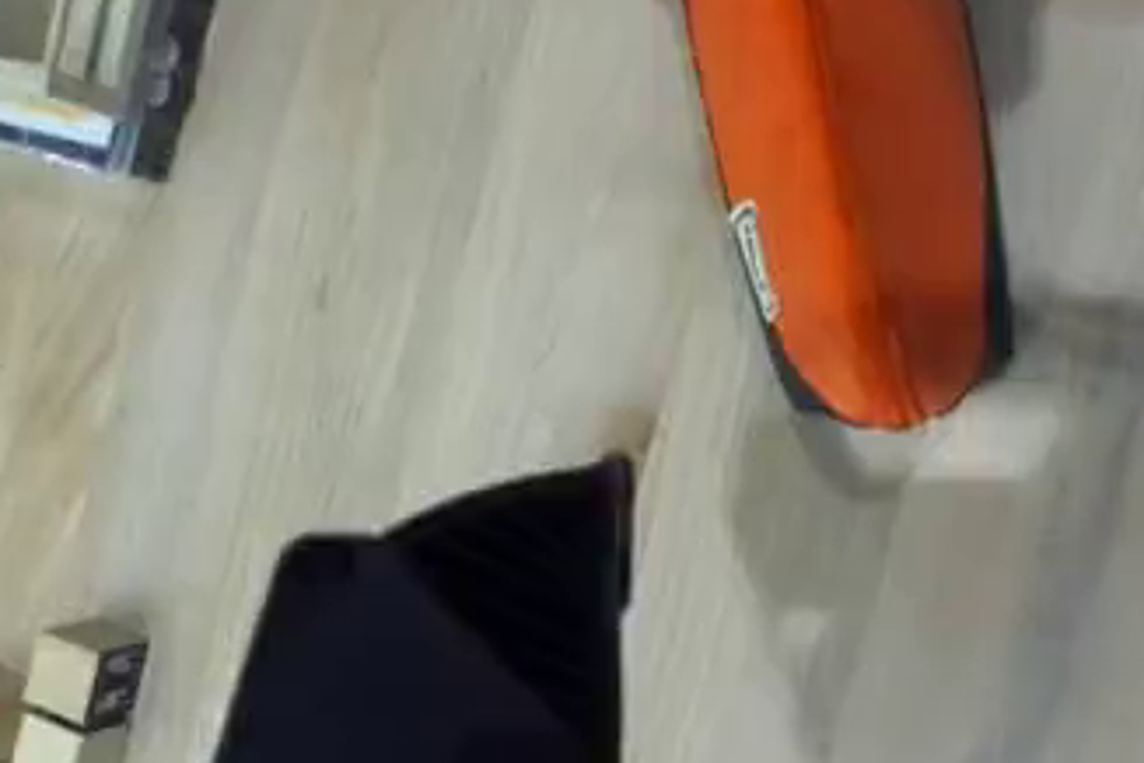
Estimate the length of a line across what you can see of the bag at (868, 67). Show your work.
True span: about 8.4 cm
Edges: (701, 99), (973, 48)
Span in pixels = sqrt((973 - 701)^2 + (99 - 48)^2) = 277 px
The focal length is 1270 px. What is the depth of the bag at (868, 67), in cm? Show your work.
Distance = focal length * true span / span in pixels = 1270 * 8.4 / 277 = 38.5 cm
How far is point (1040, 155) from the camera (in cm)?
42.3
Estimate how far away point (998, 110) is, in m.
0.428
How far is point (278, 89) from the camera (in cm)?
51.1
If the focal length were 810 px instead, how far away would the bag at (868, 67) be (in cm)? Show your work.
Distance = focal length * true span / span in pixels = 810 * 8.4 / 277 = 24.6 cm
